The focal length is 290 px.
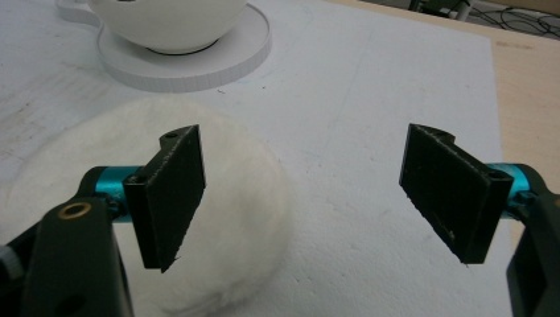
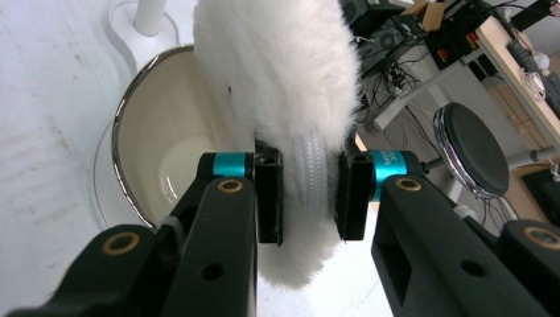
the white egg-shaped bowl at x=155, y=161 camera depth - 202mm
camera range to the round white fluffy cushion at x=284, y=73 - 97mm
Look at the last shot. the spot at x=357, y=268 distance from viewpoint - 289mm
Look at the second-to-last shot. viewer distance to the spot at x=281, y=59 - 278mm
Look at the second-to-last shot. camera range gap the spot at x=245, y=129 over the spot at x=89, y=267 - 162mm
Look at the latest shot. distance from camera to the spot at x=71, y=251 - 174mm
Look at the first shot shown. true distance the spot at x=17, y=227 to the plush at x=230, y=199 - 119mm
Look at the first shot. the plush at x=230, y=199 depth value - 176mm
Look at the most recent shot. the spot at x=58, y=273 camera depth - 167mm
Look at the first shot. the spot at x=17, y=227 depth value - 161mm
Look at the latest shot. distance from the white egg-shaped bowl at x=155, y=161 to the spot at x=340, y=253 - 193mm
